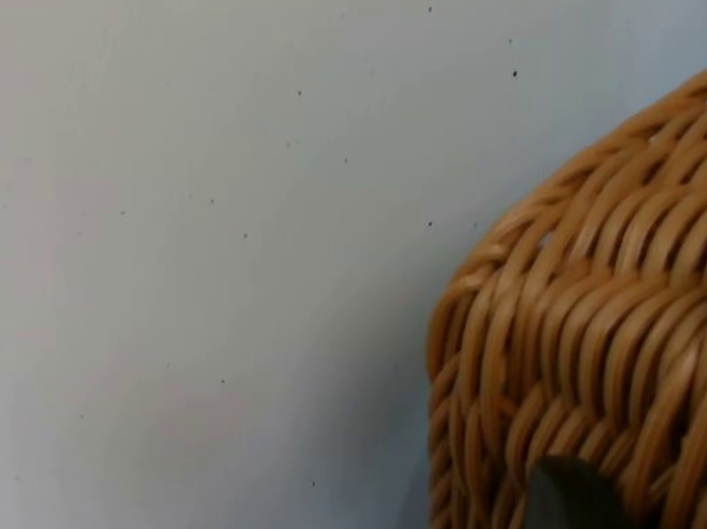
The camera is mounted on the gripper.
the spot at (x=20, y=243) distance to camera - 6.6 inches.
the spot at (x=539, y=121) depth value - 13.0 inches.
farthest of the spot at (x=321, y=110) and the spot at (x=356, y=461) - The spot at (x=356, y=461).
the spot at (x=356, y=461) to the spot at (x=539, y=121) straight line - 6.0 inches.
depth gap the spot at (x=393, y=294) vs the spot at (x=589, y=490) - 6.7 inches.
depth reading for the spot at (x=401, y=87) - 10.1 inches.
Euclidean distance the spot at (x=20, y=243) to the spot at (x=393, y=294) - 5.3 inches.
